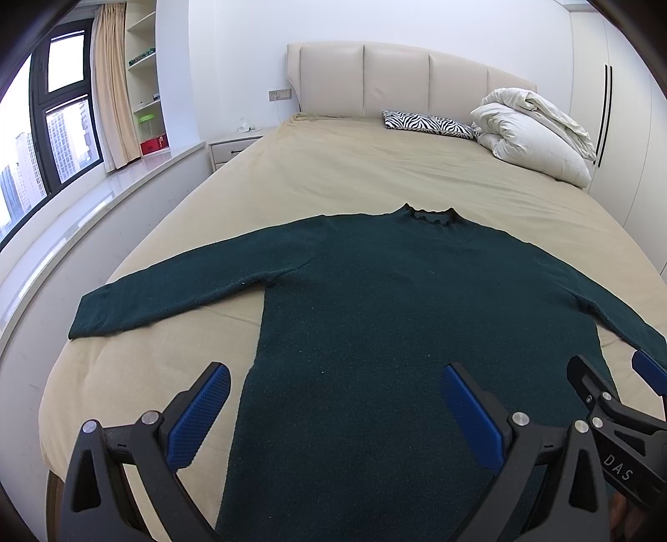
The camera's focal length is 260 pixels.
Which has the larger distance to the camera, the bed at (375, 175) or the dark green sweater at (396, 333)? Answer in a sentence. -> For the bed at (375, 175) versus the dark green sweater at (396, 333), the deeper object is the bed.
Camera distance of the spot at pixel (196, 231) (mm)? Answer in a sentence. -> In this image, the depth of the spot at pixel (196, 231) is roughly 395 mm.
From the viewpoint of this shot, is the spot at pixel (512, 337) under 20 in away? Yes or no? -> yes
